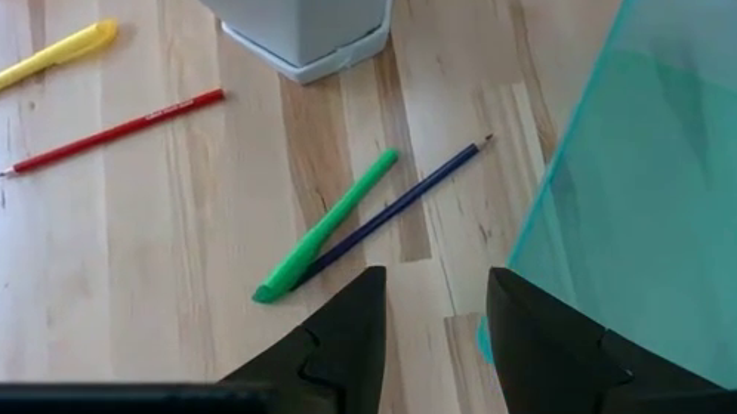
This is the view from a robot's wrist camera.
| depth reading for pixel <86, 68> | 38 cm |
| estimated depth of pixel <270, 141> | 35 cm |
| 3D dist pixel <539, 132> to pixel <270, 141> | 19 cm |
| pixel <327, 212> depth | 33 cm |
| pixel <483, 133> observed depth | 33 cm |
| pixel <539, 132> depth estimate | 33 cm |
